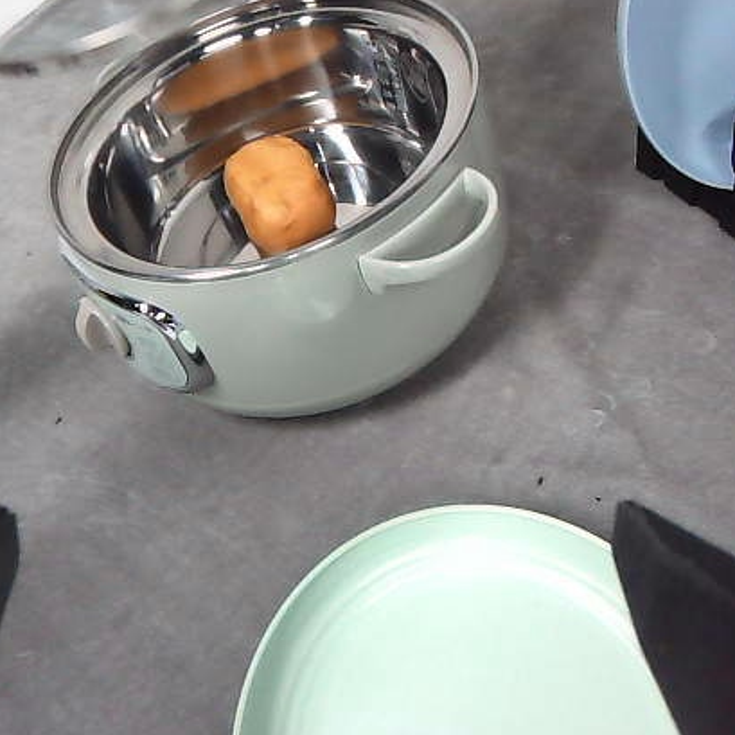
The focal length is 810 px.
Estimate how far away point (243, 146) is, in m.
0.484
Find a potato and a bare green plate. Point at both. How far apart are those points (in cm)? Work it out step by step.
Potato: at (279, 193), depth ≈ 45.2 cm
Bare green plate: at (462, 651), depth ≈ 36.1 cm
Difference in the image plane ≈ 23.5 cm
Depth difference = 45.2 - 36.1 = 9.1 cm
Straight-line distance = √(difference in the image plane² + depth difference²) = √(23.5² + 9.1²) = 25.2 cm
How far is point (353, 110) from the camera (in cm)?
49.8
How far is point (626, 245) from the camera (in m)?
0.488
